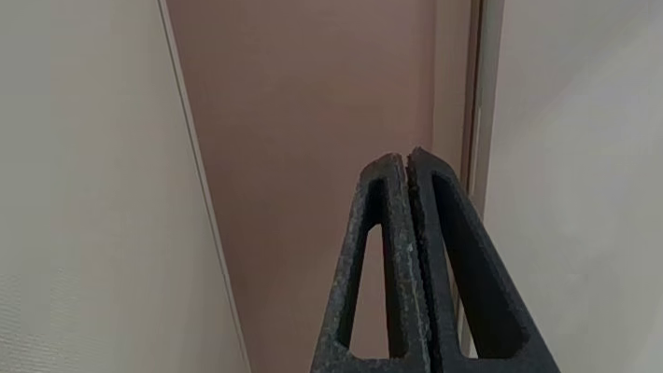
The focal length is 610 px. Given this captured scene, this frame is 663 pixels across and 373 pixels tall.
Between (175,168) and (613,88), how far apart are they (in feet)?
1.414

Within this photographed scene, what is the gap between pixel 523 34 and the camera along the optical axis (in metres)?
0.564

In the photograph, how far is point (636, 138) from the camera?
635mm

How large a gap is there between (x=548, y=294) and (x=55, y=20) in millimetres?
665

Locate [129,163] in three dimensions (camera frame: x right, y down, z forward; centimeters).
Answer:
(-12.0, -1.3, 36.5)

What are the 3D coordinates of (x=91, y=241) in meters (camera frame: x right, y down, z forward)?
(-0.115, 0.027, 0.295)

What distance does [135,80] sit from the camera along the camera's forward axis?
1.298ft

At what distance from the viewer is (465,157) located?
662 millimetres

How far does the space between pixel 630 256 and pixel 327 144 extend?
1.317 ft

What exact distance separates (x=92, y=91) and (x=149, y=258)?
0.116m

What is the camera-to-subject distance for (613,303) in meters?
0.783

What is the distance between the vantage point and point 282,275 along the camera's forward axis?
2.595 ft

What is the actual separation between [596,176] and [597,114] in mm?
81

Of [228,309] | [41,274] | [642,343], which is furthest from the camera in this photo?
[642,343]

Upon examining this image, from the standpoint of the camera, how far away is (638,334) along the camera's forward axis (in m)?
0.824

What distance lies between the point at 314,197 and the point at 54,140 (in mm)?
470

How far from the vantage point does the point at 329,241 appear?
0.761 metres

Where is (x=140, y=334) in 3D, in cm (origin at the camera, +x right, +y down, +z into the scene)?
(-11.1, 8.7, 35.5)

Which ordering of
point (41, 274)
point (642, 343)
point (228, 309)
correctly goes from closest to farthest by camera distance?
point (41, 274), point (228, 309), point (642, 343)

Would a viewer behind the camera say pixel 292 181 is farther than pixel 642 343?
No

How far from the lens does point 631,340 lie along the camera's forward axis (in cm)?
83.0

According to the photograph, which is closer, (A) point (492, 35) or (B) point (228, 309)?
(A) point (492, 35)

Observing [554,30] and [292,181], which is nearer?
[554,30]
